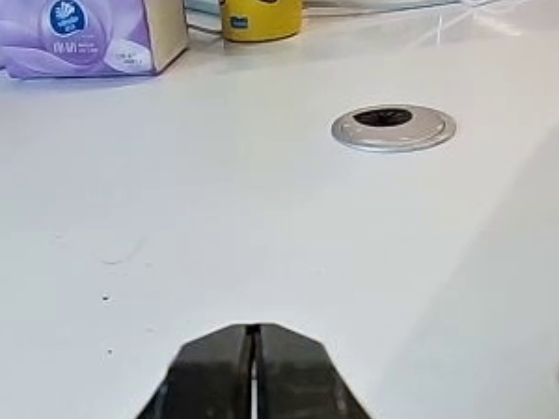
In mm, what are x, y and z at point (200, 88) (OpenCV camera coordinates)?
(-53, -79, 391)

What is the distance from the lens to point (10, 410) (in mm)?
141

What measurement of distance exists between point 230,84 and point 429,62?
0.434 ft

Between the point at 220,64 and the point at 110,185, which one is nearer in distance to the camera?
the point at 110,185

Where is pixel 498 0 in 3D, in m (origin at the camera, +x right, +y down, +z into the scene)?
(0.195, -0.183, 0.559)

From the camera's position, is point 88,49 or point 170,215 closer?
point 170,215

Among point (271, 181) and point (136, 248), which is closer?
point (136, 248)

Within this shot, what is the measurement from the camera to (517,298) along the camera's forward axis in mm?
171

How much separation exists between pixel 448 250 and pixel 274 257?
2.35 inches

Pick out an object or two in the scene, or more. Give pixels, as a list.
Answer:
- cable grommet [392,127]

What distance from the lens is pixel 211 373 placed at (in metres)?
0.074

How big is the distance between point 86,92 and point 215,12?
23.8 centimetres

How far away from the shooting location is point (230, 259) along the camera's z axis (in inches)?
7.94

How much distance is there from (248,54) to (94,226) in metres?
0.267

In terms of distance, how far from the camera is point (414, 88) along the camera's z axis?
0.355 m

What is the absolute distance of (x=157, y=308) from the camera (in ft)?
0.585

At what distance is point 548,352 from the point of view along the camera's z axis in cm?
14.8

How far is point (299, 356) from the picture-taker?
78mm
